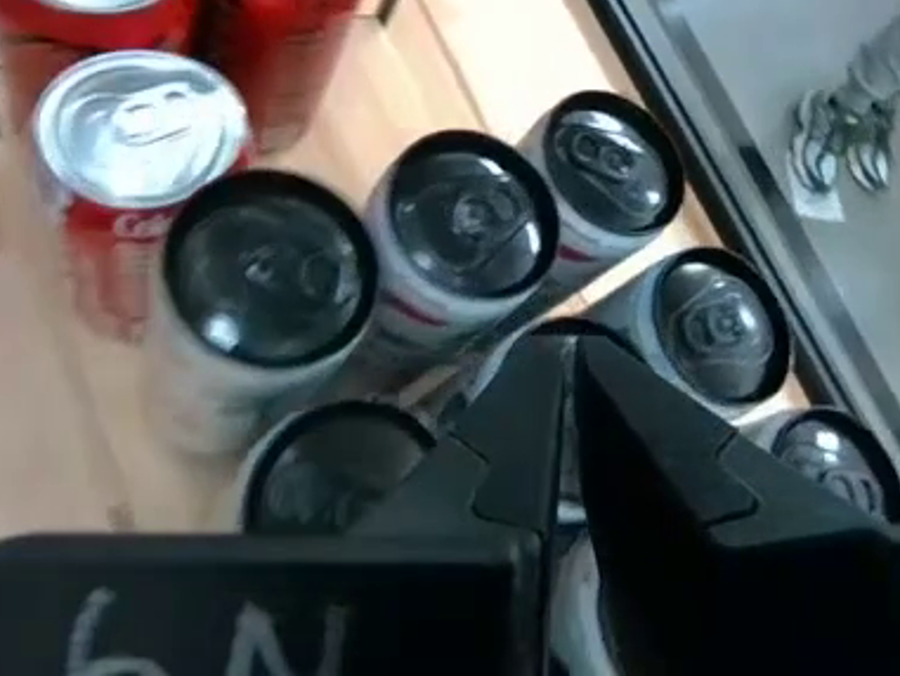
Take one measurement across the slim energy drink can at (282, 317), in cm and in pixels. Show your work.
Actual span ≈ 5.0 cm
Edge pixels: (154, 302), (365, 327)
Apparent span = sqrt((365 - 154)^2 + (327 - 302)^2) = 212 px
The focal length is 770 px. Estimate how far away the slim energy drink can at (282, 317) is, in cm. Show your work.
Distance from the camera = focal length * actual span / apparent span = 770 * 5.0 / 212 = 18.2 cm
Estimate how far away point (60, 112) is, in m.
0.215
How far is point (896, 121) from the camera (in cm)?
225.3
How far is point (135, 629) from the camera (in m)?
0.037
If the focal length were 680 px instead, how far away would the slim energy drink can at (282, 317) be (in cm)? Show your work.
Distance from the camera = focal length * actual span / apparent span = 680 * 5.0 / 212 = 16.0 cm
